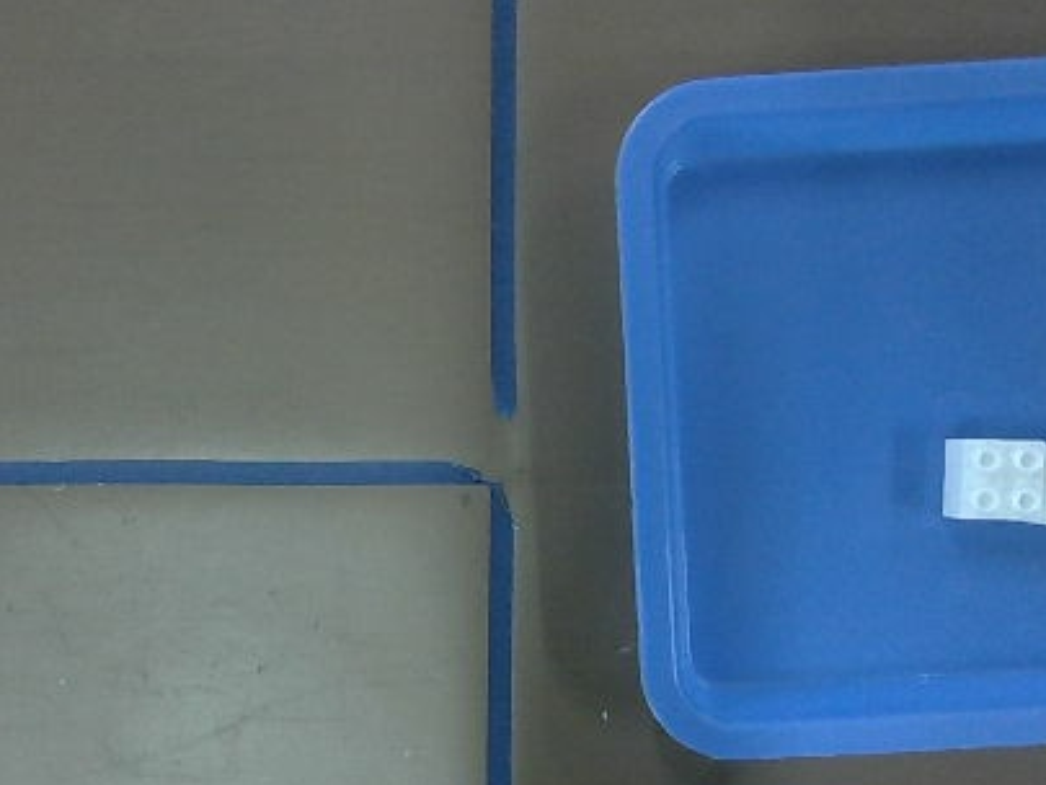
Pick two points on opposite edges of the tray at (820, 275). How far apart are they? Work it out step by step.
Real size ≈ 26.5 cm
Edges: (922, 67), (954, 750)
Apparent size = √((954 − 922)² + (750 − 67)²) = 684 px
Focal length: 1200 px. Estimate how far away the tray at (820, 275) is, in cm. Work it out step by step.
Distance from the camera = focal length × real size / apparent size = 1200 × 26.5 / 684 = 46.5 cm
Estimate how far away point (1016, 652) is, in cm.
49.9
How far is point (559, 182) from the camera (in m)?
0.49
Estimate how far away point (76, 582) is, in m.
0.51
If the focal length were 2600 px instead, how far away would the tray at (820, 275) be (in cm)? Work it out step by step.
Distance from the camera = focal length × real size / apparent size = 2600 × 26.5 / 684 = 100.7 cm
